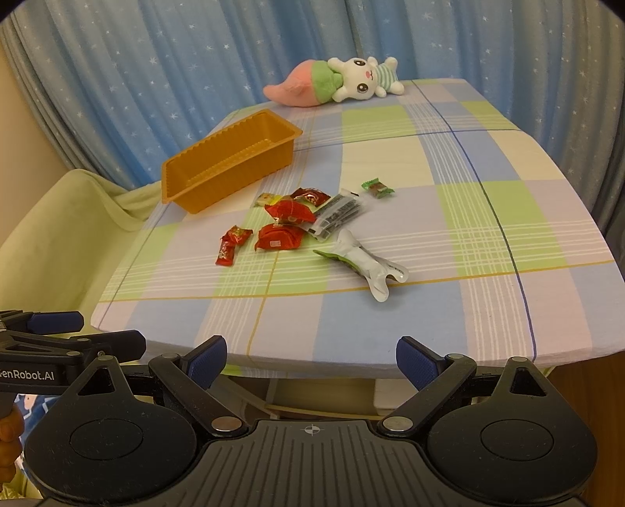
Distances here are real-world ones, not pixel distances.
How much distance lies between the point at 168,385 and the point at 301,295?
26.0 cm

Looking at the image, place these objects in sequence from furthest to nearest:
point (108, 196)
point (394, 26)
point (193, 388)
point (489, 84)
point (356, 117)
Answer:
point (108, 196), point (489, 84), point (394, 26), point (356, 117), point (193, 388)

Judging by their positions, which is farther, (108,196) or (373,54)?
(108,196)

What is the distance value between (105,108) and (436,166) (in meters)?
1.344

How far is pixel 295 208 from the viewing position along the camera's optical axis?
363 millimetres

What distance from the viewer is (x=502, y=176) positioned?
0.367m

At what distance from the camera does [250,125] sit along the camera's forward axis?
59.9cm

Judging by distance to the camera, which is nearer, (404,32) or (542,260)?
(542,260)

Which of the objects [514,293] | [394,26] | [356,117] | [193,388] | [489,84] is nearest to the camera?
[193,388]

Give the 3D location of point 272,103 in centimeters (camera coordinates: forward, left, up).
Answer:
(84.3, 12.8, 54.5)

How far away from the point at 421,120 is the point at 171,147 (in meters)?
1.087

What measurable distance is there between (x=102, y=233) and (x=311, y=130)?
3.848 ft

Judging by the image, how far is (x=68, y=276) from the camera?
3.192 ft

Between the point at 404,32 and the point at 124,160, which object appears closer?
the point at 404,32

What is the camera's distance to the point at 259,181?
52.1 cm

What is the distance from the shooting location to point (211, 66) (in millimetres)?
815

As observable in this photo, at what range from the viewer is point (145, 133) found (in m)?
1.067

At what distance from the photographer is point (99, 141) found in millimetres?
1034

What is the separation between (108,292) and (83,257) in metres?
0.933

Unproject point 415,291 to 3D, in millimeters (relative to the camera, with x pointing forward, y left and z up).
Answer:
(293, -108, -23)

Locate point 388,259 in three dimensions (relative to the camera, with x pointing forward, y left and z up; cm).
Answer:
(33.0, -8.8, 1.2)

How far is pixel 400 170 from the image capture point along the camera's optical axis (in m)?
0.436

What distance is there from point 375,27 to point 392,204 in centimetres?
73.5
